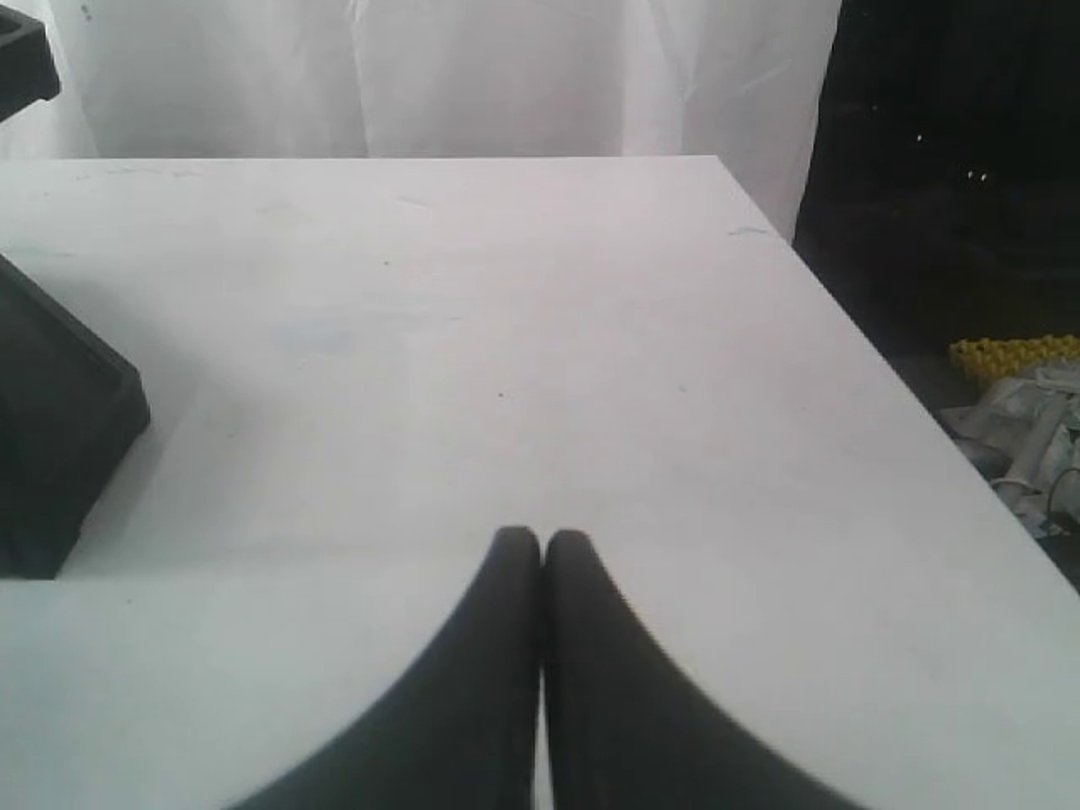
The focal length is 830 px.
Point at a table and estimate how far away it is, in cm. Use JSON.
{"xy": [505, 336], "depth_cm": 47.8}
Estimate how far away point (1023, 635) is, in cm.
30.7
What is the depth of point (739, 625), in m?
0.308
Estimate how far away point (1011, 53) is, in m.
1.362
